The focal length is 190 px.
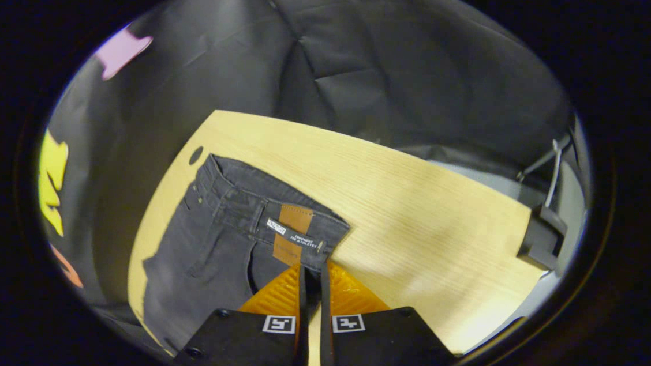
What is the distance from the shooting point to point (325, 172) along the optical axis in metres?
0.19

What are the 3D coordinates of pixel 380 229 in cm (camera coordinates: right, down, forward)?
(4.7, 4.3, 14.6)

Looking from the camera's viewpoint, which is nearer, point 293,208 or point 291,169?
point 293,208

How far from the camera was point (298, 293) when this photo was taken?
0.290 feet

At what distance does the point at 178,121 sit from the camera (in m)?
0.37

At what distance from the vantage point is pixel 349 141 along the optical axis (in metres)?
0.20

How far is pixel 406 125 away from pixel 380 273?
788 mm

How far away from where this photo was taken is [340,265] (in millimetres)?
139

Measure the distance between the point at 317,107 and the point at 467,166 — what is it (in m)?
0.92

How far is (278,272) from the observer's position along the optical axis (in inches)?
5.66

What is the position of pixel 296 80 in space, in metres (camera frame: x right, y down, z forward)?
(-0.094, -0.409, 0.551)

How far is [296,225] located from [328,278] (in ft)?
0.22

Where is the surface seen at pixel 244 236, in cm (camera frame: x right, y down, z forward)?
(-8.4, 6.4, 17.3)

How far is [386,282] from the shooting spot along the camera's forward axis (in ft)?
0.39

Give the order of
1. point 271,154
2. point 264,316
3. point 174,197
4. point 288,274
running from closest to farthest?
point 264,316
point 288,274
point 271,154
point 174,197

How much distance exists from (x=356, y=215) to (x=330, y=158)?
76mm

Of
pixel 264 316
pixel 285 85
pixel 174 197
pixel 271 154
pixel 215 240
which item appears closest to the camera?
pixel 264 316

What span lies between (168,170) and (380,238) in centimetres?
58.6

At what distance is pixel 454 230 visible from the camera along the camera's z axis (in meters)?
0.12

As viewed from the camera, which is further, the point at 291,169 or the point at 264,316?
the point at 291,169

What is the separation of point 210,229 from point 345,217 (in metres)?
0.17

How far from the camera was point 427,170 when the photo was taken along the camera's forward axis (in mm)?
154

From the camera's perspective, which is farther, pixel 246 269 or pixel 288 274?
pixel 246 269
